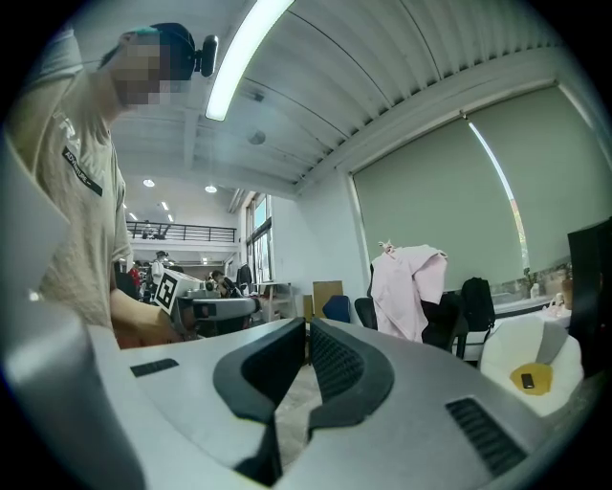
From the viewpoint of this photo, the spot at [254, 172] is 229.8 cm away.
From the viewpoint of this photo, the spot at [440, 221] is 122.4 cm away.
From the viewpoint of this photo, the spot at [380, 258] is 58.9 cm away.
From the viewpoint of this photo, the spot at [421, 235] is 139.1 cm away.
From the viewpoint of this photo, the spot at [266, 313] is 240.8 cm away.
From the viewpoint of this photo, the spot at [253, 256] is 503.8 cm away.
